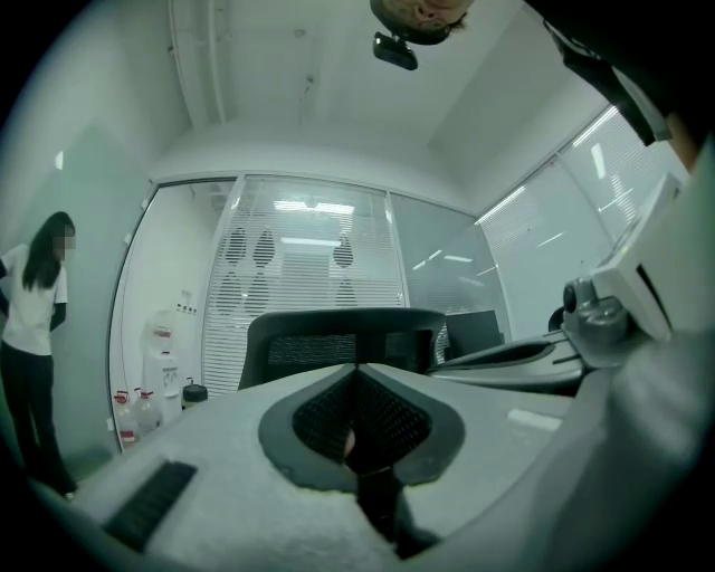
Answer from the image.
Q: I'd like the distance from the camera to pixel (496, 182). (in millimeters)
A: 1356 mm.
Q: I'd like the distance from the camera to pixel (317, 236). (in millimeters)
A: 1138 mm.
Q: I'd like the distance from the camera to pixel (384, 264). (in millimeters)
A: 1208 mm.
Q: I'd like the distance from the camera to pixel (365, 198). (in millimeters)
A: 1341 mm.
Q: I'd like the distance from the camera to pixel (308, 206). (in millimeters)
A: 1186 mm.
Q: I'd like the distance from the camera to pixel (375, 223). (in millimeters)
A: 1290 mm.
